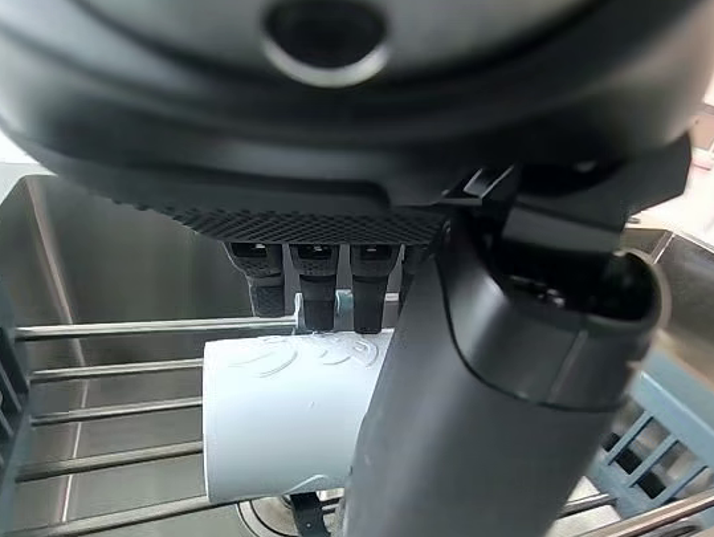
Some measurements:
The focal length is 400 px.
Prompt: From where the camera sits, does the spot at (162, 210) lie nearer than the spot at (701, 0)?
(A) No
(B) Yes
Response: A

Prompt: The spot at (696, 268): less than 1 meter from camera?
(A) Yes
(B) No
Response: A

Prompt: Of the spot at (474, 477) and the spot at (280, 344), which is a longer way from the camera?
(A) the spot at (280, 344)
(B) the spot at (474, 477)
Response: A

